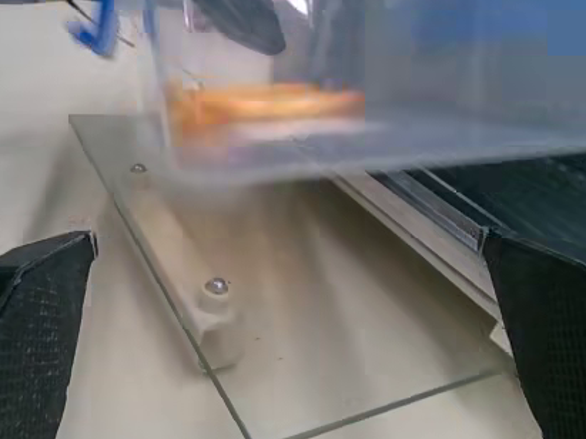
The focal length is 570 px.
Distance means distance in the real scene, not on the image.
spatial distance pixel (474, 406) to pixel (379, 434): 46 millimetres.
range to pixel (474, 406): 232 millimetres.
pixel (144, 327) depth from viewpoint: 236 millimetres.
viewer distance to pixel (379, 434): 211 millimetres.
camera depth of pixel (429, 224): 279 millimetres.
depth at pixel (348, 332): 258 millimetres.
